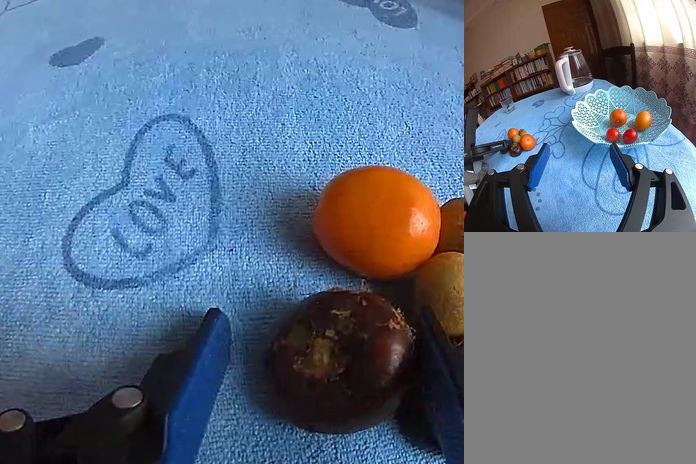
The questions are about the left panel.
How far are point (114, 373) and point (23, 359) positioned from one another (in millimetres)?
34

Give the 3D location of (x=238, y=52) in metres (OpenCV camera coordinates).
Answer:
(0.001, -0.098, 0.214)

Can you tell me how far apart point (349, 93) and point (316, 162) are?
0.054m

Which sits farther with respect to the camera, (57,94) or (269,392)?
(57,94)

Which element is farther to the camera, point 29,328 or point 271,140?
point 271,140

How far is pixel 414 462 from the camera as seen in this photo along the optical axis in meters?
0.101

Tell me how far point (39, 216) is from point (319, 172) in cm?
11.5

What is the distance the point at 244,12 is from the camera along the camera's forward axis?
0.801 ft

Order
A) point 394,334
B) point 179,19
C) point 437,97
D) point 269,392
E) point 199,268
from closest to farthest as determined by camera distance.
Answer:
point 394,334
point 269,392
point 199,268
point 437,97
point 179,19

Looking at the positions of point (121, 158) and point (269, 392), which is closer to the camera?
point (269, 392)

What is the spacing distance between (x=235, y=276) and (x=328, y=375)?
0.052m

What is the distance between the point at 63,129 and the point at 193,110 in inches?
2.47

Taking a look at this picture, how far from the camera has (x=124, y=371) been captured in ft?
0.397

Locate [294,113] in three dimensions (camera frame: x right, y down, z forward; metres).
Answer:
(0.028, -0.055, 0.184)

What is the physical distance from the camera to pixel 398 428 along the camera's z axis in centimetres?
10.8

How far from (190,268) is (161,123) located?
2.92 inches

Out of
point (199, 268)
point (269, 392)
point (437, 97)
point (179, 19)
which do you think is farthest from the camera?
point (179, 19)

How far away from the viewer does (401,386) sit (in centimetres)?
9.6

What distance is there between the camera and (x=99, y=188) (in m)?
0.161

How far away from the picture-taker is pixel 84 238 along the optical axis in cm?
14.8

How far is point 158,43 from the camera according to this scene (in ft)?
0.727

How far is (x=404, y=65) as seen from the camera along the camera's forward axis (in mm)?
210

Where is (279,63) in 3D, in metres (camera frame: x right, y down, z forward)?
(0.023, -0.090, 0.208)
